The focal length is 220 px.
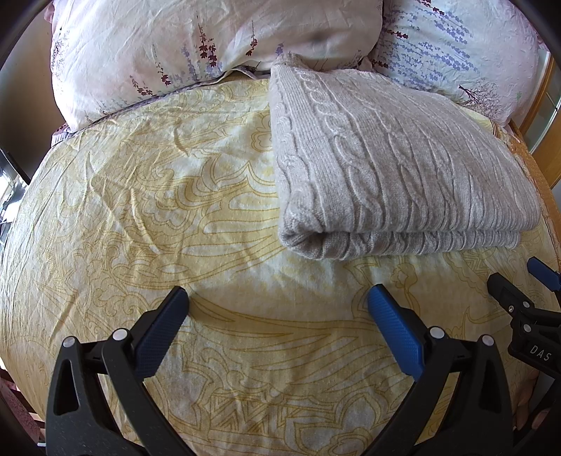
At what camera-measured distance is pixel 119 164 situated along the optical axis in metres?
0.158

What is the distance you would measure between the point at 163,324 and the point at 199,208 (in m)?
0.082

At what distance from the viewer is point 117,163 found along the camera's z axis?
159 millimetres

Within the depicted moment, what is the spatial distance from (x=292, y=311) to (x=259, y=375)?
0.038 m

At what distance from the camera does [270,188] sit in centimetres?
14.6

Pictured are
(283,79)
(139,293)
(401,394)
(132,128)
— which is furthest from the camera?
(132,128)

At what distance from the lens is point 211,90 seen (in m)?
0.221

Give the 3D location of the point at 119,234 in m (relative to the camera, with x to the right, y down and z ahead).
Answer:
(-0.114, 0.004, 0.123)

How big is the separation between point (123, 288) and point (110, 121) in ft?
0.795

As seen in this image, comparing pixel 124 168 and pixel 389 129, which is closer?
pixel 389 129

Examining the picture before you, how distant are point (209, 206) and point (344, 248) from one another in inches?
3.52

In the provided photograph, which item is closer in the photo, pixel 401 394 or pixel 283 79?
pixel 401 394

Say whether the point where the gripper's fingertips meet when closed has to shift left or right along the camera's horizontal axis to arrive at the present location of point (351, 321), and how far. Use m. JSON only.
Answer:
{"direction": "right", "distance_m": 0.039}

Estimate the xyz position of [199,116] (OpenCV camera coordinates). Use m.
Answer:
(-0.084, -0.118, 0.195)

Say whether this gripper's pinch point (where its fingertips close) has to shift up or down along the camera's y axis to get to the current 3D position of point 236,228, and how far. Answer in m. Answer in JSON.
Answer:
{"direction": "up", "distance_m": 0.035}

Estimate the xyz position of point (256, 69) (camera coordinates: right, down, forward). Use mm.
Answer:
(-31, -216, 234)

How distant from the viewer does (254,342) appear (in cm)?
9.8

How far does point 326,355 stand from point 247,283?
0.057 m

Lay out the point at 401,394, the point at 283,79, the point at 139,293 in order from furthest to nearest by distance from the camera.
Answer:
the point at 283,79, the point at 139,293, the point at 401,394

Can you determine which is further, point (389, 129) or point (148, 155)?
point (148, 155)

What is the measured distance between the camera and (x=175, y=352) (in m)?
0.091

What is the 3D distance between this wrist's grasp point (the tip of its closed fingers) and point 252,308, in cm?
2.9

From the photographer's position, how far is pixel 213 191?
14.5 centimetres

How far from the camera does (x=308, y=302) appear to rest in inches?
4.24

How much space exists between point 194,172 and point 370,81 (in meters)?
0.216

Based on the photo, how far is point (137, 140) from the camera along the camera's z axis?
17.4cm

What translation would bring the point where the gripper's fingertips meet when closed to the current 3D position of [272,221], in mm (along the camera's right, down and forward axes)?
(-4, -40, 2)
